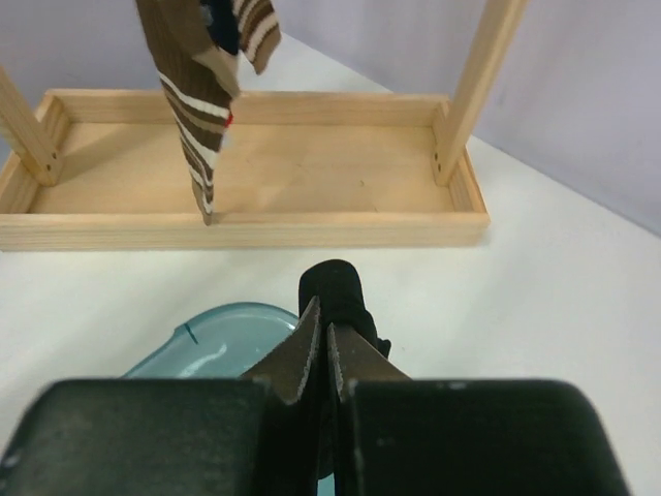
From the camera's point of view, is the surface at 395,274 more than 20 cm away? Yes or no?
Answer: Yes
From this vantage point, how far off is the surface at 103,247?
Answer: 46.7 cm
Now find how far the surface at 567,117 is from the surface at 176,134.
Answer: 54.4 cm
Estimate how far from the lens the surface at 176,134 is.
Answer: 58.0 cm
What's the z-distance of the surface at 567,117 from the camera?
Answer: 53.8 cm
In the actual world, the surface at 521,363 is how far from the surface at 103,247?
Answer: 48.4 cm
